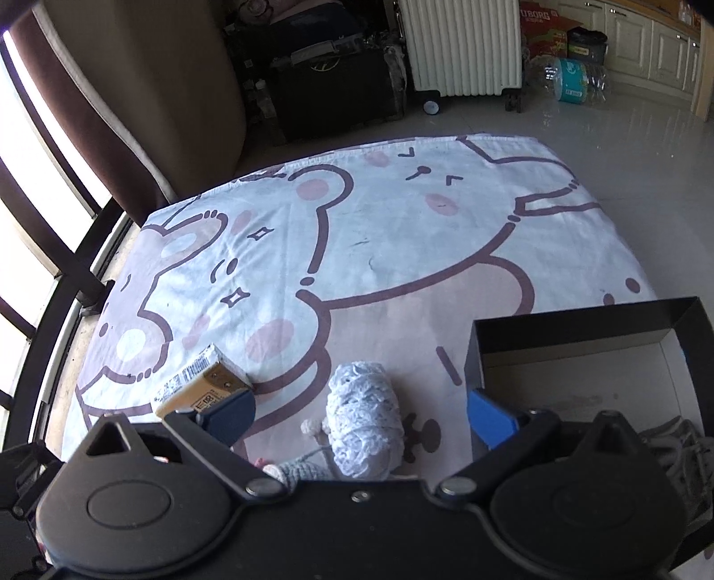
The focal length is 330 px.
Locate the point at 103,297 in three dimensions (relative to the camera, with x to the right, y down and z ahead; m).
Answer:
(-0.506, -0.025, 0.501)

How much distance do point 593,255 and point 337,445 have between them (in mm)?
295

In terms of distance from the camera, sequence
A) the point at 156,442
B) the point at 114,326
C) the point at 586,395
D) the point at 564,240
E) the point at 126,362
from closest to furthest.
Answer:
1. the point at 156,442
2. the point at 586,395
3. the point at 564,240
4. the point at 126,362
5. the point at 114,326

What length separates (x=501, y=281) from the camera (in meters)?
0.28

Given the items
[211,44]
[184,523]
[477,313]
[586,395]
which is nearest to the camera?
[184,523]

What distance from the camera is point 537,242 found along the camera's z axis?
29.7 centimetres

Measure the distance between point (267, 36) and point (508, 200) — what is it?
0.88 meters

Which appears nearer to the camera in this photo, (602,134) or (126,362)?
(126,362)

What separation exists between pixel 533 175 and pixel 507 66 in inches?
26.63

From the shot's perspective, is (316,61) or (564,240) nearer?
(564,240)

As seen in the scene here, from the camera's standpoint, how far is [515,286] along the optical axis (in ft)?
0.90

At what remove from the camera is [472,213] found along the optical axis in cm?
33.7

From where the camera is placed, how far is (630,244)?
1.541 ft

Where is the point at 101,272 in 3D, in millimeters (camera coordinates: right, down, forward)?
(-584, -84, 567)

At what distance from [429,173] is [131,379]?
0.44 m

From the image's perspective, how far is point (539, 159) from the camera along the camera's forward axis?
0.38 m

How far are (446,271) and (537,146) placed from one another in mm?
289

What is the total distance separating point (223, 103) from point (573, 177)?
881 millimetres

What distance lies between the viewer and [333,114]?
2.723 feet

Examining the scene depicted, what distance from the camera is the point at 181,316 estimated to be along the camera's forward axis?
339mm

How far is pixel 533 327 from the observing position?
18.8 centimetres

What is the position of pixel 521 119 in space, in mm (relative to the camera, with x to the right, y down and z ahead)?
(469, -564, 786)

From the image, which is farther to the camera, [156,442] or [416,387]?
[416,387]
